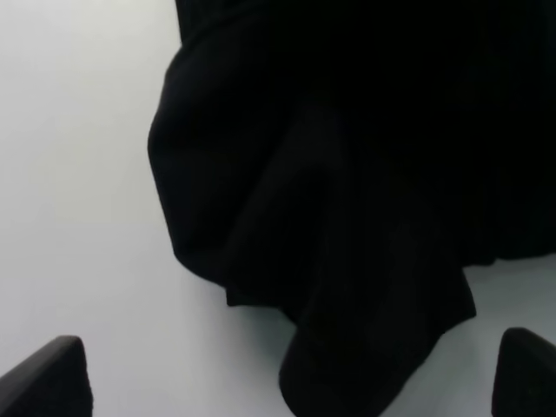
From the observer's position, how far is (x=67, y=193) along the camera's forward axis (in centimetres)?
21.8

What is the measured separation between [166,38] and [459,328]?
171 mm

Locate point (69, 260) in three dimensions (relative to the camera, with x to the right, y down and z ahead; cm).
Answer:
(-8.5, 2.0, 21.5)

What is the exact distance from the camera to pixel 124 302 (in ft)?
0.70

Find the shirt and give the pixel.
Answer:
[348,175]

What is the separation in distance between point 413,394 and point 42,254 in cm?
16.0

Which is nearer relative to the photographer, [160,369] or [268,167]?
[268,167]

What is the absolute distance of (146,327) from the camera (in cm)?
21.4

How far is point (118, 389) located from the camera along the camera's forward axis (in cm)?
21.1

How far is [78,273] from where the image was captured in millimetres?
215

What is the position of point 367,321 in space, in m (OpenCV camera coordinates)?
(0.026, 0.034, 0.161)

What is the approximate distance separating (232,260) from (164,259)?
66 mm

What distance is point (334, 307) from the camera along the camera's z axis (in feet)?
0.51

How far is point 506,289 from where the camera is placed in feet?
0.72

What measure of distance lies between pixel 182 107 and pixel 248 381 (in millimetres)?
113

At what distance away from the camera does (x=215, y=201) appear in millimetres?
160

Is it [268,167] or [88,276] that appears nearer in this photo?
[268,167]

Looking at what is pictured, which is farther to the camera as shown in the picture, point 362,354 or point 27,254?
point 27,254
